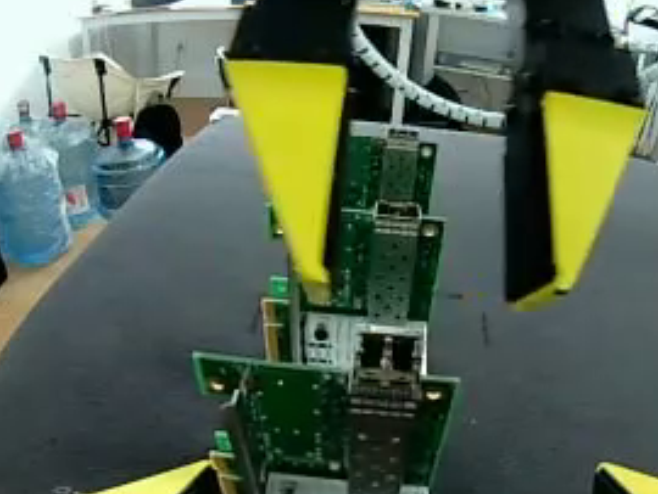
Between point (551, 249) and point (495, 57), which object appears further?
point (495, 57)

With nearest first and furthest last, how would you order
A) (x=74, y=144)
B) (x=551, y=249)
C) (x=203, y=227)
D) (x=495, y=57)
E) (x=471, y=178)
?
(x=551, y=249)
(x=203, y=227)
(x=471, y=178)
(x=74, y=144)
(x=495, y=57)

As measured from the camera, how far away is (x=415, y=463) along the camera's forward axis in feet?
0.44

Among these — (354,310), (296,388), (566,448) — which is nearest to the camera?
(296,388)

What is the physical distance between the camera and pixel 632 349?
329 mm

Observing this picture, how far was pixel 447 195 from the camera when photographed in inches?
20.63

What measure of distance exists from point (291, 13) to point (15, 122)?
2.51 m

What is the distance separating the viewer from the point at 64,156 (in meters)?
1.76

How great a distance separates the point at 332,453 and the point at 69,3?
2852 mm

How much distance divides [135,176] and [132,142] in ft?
0.43

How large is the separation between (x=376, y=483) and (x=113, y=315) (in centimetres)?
29.2

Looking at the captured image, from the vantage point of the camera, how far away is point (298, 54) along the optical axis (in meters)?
0.10

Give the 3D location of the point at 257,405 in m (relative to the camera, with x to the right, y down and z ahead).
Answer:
(-0.020, 0.041, 0.129)

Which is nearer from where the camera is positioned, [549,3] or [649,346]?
[549,3]

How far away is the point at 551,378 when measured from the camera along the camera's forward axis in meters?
0.31

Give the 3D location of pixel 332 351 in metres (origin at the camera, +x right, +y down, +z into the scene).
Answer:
(0.001, 0.044, 0.211)

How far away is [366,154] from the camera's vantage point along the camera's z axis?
24.8 centimetres

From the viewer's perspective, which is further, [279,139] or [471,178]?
[471,178]

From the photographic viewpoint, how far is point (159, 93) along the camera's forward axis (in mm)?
2092

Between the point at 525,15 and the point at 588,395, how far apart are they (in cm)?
27.3

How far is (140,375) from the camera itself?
31.1 cm

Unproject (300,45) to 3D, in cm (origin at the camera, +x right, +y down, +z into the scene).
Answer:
(-0.7, -4.2, 10.1)

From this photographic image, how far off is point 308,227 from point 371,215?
0.09 meters
